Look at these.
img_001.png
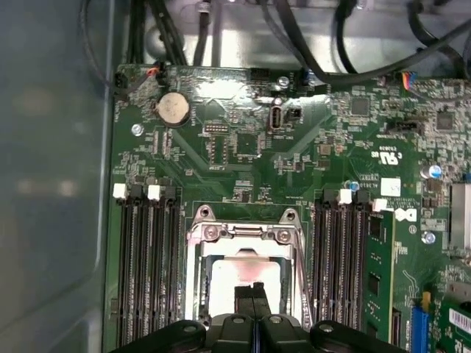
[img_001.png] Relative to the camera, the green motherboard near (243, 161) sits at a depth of 0.19 meters.
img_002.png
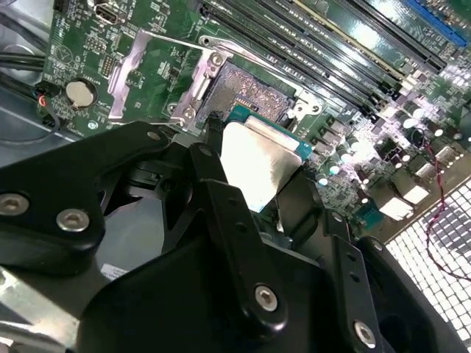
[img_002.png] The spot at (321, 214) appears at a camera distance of 0.12 meters.
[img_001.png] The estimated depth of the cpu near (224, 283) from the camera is 0.18 meters.
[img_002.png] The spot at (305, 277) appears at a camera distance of 0.08 meters.
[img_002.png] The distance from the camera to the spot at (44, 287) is 0.06 meters.
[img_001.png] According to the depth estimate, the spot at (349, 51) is 0.21 meters from the camera.
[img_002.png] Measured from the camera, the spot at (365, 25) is 0.19 meters away.
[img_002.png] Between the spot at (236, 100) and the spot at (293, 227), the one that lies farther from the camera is the spot at (236, 100).
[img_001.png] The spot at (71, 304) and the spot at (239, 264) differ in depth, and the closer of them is the spot at (71, 304).
